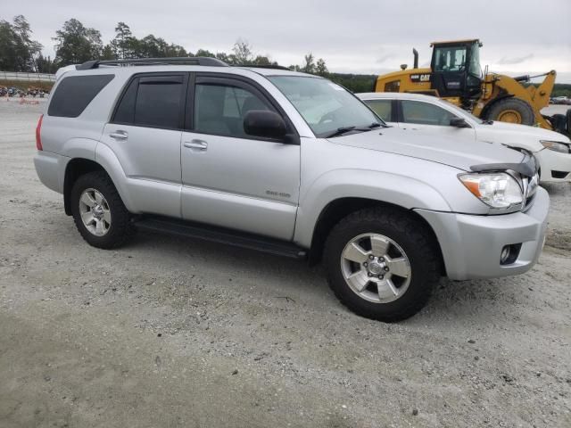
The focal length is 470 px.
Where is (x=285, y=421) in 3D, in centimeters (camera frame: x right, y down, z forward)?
(0, 107, 244)

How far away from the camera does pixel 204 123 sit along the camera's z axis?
160 inches

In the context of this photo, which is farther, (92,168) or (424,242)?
(92,168)

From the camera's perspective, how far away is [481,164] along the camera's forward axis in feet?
10.4

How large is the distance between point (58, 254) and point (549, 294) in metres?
4.53

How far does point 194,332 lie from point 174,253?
1669 millimetres

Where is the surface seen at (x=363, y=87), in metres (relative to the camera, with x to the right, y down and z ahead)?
(5.58, -9.02, 33.91)

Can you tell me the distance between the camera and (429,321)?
3.48 meters

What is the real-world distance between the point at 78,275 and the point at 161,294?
0.90m

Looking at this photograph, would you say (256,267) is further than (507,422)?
Yes

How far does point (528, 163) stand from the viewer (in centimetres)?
352

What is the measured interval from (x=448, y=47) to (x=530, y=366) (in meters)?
11.7

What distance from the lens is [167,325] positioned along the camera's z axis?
3377mm

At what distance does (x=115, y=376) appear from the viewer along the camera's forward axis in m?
2.77

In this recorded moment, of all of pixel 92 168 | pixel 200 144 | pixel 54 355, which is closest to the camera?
pixel 54 355

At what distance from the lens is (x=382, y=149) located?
11.1 feet

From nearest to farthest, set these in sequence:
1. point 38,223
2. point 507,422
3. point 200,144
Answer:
1. point 507,422
2. point 200,144
3. point 38,223

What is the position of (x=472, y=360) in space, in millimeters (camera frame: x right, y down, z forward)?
(1180, 926, 2994)

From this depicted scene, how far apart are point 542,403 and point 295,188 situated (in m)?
2.05

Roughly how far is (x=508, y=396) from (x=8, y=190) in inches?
295

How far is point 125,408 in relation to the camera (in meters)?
2.51

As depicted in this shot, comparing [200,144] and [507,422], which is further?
[200,144]

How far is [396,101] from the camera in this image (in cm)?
766
